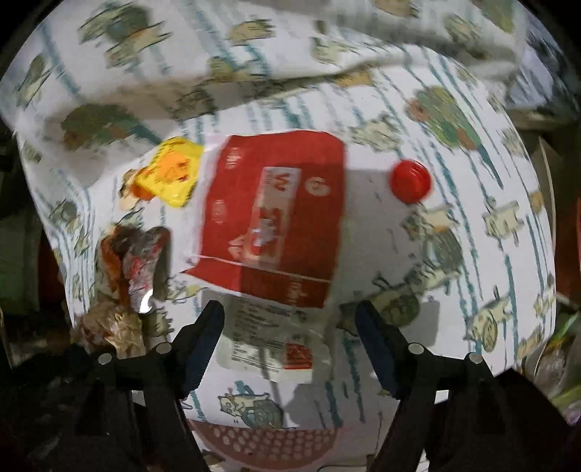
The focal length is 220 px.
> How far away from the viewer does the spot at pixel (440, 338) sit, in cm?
11.4 cm
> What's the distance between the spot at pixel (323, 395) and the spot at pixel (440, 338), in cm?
8.8 cm
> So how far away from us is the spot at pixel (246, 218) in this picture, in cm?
14.0 cm
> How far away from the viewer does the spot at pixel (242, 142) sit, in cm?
15.7 cm
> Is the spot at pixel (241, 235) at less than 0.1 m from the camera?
No
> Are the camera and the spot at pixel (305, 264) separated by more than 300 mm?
No
